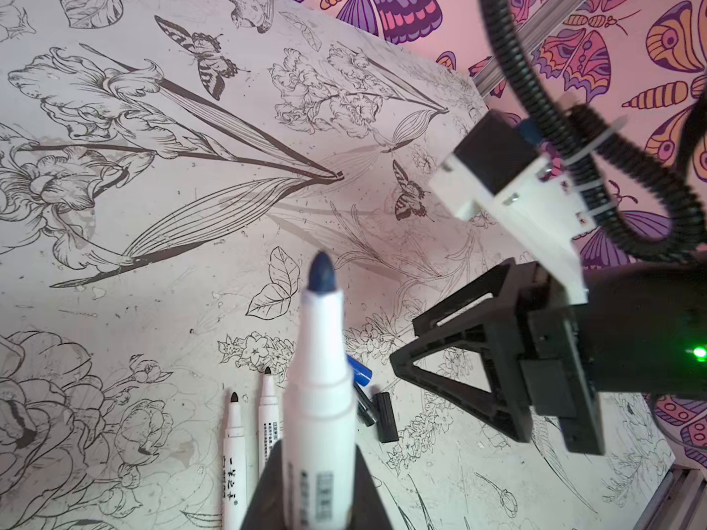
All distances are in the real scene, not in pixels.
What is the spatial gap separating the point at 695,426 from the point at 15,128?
877mm

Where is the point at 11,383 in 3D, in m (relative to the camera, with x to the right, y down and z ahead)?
(-0.173, 0.056, 0.149)

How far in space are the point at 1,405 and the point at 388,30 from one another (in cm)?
65.5

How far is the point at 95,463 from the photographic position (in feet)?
0.518

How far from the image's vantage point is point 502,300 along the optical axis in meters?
0.177

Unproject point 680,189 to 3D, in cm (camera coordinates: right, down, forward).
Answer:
(12.6, -2.7, 14.7)

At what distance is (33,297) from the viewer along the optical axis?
0.168 m

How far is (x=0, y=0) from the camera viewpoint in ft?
0.729

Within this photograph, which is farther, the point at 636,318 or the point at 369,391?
the point at 369,391

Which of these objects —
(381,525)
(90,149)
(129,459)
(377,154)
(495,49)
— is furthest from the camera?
(377,154)

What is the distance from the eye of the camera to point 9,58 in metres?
0.210

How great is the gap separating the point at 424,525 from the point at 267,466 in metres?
0.239

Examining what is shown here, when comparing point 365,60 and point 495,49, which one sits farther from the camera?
point 365,60

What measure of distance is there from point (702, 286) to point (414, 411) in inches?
7.93

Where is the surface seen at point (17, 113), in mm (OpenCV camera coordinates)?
(-224, -95, 200)

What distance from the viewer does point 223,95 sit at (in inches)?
12.39

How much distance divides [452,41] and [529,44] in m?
0.159

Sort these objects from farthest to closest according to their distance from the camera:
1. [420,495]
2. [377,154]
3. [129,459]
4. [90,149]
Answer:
1. [377,154]
2. [420,495]
3. [90,149]
4. [129,459]

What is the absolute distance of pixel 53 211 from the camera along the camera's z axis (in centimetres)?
19.0

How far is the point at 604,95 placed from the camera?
630mm

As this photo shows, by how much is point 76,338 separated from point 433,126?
52.7cm

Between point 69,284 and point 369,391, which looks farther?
point 369,391

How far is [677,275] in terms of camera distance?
0.524 ft
